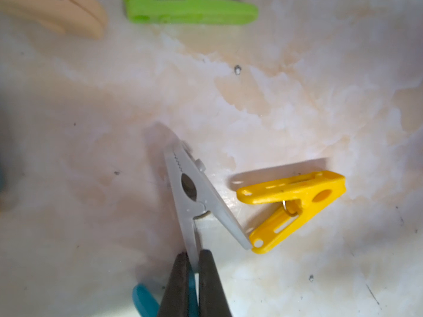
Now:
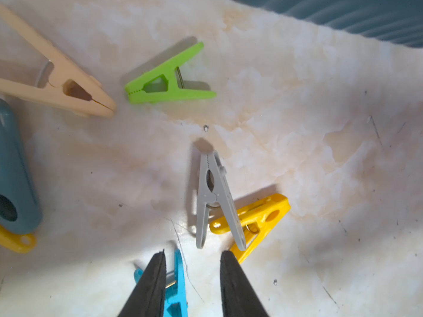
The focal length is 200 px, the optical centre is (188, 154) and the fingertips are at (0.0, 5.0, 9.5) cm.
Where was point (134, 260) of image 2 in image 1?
[136, 246]
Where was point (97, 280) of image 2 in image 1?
[86, 269]
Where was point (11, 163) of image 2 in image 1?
out of view
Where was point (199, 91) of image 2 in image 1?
[233, 3]
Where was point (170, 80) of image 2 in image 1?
out of view
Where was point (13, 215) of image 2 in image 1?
out of view
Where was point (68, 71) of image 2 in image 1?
out of view
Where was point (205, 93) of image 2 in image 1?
[241, 7]
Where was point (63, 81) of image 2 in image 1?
out of view
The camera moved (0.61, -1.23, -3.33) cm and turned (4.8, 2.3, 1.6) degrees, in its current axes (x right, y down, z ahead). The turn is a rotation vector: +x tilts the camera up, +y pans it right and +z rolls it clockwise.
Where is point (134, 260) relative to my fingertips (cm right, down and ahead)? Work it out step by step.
Match in image 1: (136, 246)
Lens distortion: small, but non-square pixels can throw off triangulation
Estimated depth ≈ 11.8 cm
Right of the camera ≈ -3.2 cm
Down from the camera ≈ 5.9 cm
Offset = (right, down, depth) − fingertips = (-3.2, 5.9, 11.8) − (0.0, 5.0, 9.5) = (-3.2, 0.9, 2.3) cm
Between the fingers? no
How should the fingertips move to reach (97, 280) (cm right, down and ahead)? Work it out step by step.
Match in image 1: (86, 269)
Lens distortion: small
Corrected for the turn = (86, 269) rotated by (-4.8, -2.3, -1.6) degrees = (73, 299)
Shift in x = 73 − 97 = -24 px
Pixels from centre = 73 − 188 = -115 px
Depth = (focal length × move right − pixels from centre × move ahead) ÷ shift = (200 × 0.61 − (-115) × (-3.33)) ÷ (-24) = (122 − 382.95) ÷ (-24) = -260.95 ÷ (-24) = 10.9 cm
Right of the camera ≈ -5.0 cm
Down from the camera ≈ 6.5 cm
Offset = (right, down, depth) − fingertips = (-5.0, 6.5, 10.9) − (0.0, 5.0, 9.5) = (-5.0, 1.5, 1.4) cm
Between the fingers? no
